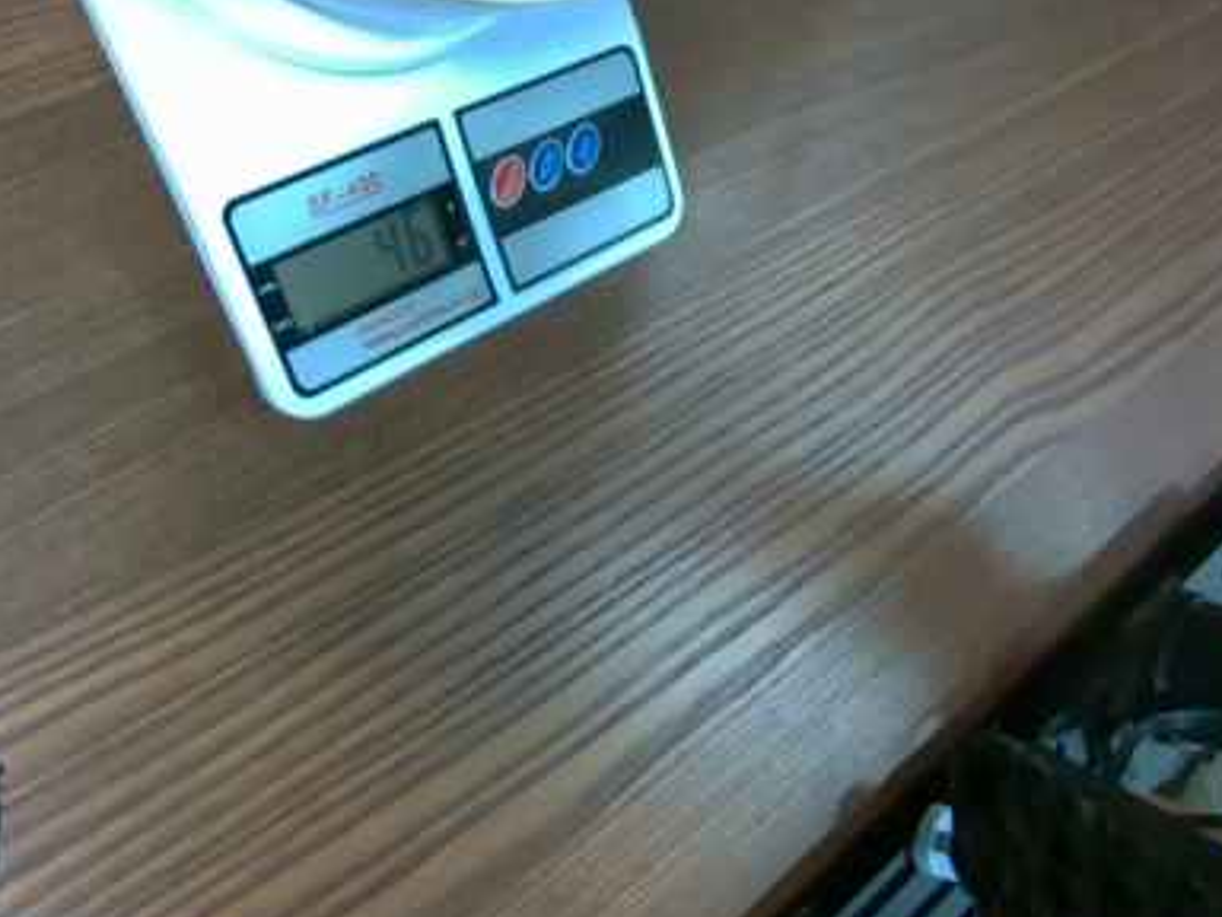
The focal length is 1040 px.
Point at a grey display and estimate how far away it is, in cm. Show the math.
Position in the image: (393, 249)
Endpoints: (288, 301), (445, 229)
Size in pixels = √((445 − 288)² + (301 − 229)²) = 173 px
Real size ≈ 4.9 cm
Depth = focal length × real size / size in pixels = 1040 × 4.9 / 173 = 29.5 cm
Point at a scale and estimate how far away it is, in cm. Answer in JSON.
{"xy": [421, 170], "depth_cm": 28.4}
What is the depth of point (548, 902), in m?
0.336
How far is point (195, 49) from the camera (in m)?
0.251
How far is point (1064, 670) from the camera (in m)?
0.446
